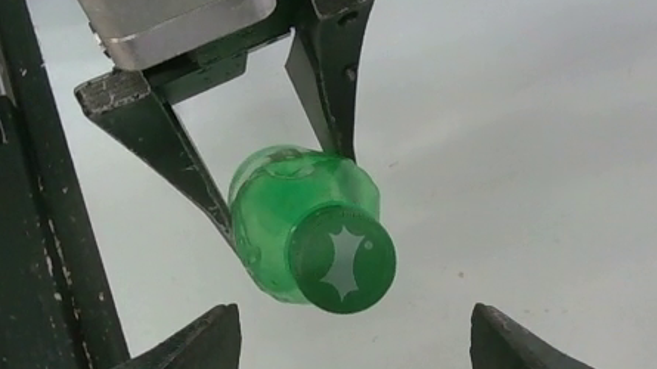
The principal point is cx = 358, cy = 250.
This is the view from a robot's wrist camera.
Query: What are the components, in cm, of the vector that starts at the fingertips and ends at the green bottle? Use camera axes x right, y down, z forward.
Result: [-1.2, -2.0, 1.1]
